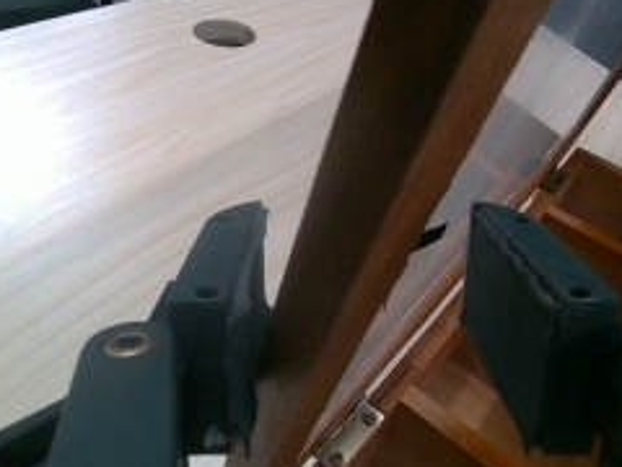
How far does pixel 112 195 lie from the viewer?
291 millimetres

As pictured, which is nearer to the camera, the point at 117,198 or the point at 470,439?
the point at 470,439

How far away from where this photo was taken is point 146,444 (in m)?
0.053

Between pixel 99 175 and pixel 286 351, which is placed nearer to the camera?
pixel 286 351

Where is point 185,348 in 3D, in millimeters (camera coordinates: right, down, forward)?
(-17, 15, 75)

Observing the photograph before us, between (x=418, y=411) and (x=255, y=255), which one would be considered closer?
(x=255, y=255)

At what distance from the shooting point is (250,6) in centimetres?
48.9

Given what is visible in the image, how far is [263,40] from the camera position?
17.58 inches

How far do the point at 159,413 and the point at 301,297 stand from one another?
2.4 cm

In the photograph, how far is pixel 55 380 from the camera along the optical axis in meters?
0.216

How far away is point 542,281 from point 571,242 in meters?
0.202

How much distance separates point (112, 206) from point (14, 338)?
8.4cm

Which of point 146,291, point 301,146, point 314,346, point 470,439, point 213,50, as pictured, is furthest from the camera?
point 213,50

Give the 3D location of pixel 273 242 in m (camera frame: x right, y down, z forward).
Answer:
(-0.019, 0.004, 0.286)

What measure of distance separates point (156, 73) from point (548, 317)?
36.5 centimetres

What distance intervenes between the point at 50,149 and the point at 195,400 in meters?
0.275

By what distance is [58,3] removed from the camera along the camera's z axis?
94.7 cm

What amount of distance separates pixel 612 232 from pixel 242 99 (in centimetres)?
23.9

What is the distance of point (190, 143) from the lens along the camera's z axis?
33.4 cm

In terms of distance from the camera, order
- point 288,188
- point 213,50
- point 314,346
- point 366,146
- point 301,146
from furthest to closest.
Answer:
point 213,50 → point 301,146 → point 288,188 → point 314,346 → point 366,146

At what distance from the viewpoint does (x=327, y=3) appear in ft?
1.717

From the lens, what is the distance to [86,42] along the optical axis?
0.400 meters

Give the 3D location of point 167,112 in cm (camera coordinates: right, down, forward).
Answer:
(-9.1, -7.6, 35.2)
